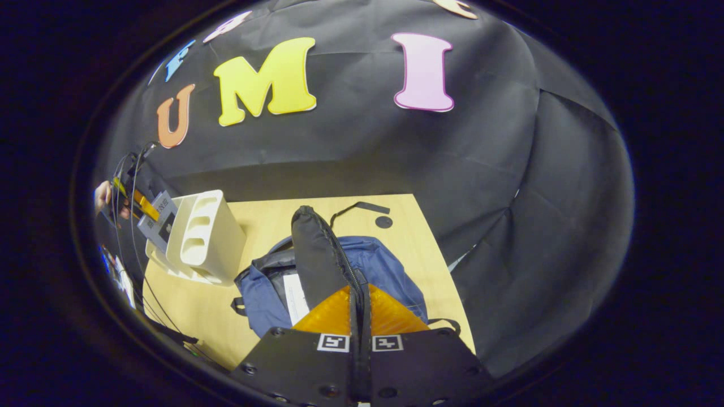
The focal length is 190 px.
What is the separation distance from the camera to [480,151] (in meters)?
0.509

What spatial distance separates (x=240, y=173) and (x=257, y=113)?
27.2cm

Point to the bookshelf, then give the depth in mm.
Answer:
(206, 238), 356 mm

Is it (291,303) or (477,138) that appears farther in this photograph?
(477,138)

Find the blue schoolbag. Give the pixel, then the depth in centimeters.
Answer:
(384,265), 44.6 centimeters

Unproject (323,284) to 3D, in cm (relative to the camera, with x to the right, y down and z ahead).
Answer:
(-3.2, 6.6, 16.1)

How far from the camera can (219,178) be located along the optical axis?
1.940 feet

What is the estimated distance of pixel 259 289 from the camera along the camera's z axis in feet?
1.310

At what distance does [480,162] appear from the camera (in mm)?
541

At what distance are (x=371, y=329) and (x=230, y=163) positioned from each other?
74.6 centimetres

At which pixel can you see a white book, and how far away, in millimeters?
(294, 297), 403 millimeters

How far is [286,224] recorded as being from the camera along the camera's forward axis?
0.619 m

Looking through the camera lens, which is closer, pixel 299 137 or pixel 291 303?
pixel 291 303

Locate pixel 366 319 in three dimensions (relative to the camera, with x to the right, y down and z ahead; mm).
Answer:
(5, 63, 92)

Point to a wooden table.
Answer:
(271, 215)

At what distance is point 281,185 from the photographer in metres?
0.650

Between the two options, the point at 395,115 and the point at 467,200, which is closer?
the point at 395,115

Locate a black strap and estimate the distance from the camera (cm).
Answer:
(362, 206), 67.6 cm

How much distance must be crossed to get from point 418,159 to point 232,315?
799 millimetres

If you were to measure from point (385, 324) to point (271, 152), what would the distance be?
2.092 feet

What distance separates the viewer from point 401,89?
388mm

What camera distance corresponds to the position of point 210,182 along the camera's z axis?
0.601m
